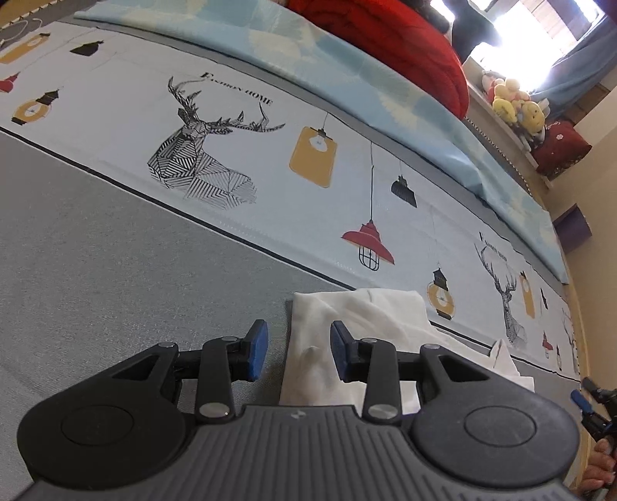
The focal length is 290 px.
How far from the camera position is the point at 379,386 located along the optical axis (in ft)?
0.233

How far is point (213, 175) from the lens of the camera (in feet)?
0.941

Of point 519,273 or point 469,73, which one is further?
point 469,73

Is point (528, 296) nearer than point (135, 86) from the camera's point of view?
No

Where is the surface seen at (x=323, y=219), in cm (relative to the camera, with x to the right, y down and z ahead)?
(2.5, -4.4, 32.8)

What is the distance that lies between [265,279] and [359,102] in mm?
446

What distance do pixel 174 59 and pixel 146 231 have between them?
341mm

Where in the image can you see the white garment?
[370, 328]

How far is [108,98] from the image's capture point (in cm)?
26.4

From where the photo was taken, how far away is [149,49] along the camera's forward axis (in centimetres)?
34.5

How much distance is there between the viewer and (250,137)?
1.112ft

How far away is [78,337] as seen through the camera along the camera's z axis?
0.525 ft

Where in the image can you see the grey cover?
[116,270]

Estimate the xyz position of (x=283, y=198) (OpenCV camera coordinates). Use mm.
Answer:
(-20, -66, 316)

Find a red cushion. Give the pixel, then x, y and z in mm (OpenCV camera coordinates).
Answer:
[405,42], at (251, -518, 514)

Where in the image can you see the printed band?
[270, 162]

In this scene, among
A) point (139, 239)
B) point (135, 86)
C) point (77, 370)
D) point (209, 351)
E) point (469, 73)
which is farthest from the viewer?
point (469, 73)

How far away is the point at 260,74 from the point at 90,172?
1.153 feet

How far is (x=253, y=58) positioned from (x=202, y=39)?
4.49 inches

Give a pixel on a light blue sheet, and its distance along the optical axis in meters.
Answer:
(347, 73), 0.541 meters

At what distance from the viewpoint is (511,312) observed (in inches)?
18.28

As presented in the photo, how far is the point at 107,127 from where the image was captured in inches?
9.76
